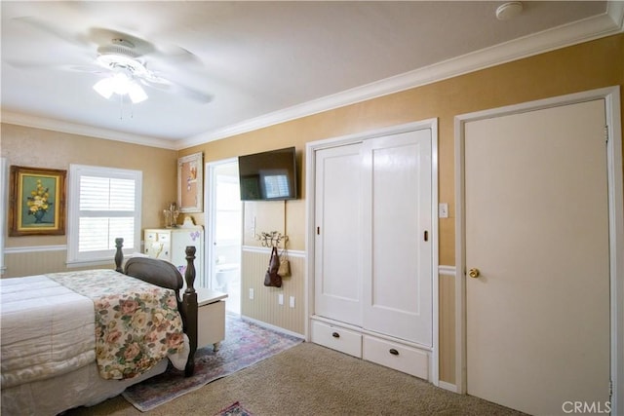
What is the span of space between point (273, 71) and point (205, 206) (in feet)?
8.54

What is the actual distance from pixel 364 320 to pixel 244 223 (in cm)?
196

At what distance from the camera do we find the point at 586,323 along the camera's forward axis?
6.10 ft

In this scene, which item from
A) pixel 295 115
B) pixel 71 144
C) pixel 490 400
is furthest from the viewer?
pixel 71 144

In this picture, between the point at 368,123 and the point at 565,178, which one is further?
the point at 368,123

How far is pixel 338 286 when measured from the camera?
3086mm

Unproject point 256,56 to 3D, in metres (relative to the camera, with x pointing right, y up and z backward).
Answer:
(-0.41, 1.13, -2.25)

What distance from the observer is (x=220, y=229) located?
4941 millimetres

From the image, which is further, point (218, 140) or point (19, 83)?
point (218, 140)

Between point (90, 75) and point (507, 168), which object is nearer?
point (507, 168)

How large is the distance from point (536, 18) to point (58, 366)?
3.60 meters

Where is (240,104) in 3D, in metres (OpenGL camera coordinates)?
(-0.78, 1.12, -3.28)

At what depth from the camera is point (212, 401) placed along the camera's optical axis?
217cm

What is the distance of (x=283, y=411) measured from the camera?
6.81 feet

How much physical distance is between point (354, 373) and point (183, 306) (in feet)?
5.07

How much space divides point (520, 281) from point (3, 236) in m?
5.20

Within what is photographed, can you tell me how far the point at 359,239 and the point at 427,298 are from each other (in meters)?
0.81

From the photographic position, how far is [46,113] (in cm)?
357

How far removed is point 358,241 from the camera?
2.96 meters

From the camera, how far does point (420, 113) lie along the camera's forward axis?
252cm

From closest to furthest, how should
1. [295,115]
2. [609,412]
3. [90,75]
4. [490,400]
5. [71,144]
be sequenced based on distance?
[609,412] → [490,400] → [90,75] → [295,115] → [71,144]

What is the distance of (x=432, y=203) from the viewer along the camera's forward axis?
244 centimetres

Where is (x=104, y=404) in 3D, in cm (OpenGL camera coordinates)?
(-147, -140, -214)
